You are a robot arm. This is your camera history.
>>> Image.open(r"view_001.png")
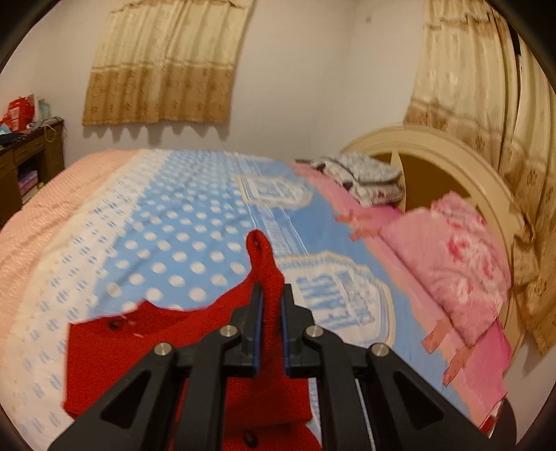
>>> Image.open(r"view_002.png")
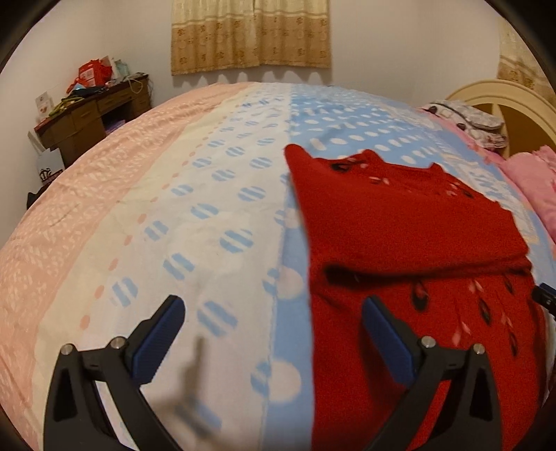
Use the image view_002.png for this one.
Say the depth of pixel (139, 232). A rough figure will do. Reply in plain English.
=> From where the picture was taken, pixel (139, 232) is about 19 cm away.
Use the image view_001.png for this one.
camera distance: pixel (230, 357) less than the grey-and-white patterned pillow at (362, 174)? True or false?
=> True.
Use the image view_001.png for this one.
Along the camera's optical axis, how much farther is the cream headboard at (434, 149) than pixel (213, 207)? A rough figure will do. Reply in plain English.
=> Measured from the camera, the cream headboard at (434, 149) sits behind pixel (213, 207) by 18 cm.
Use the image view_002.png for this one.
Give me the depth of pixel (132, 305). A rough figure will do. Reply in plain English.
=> In camera coordinates, pixel (132, 305) has a depth of 14 cm.
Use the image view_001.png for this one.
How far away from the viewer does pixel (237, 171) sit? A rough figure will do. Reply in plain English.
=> The distance from the camera to pixel (237, 171) comes out to 98 cm.
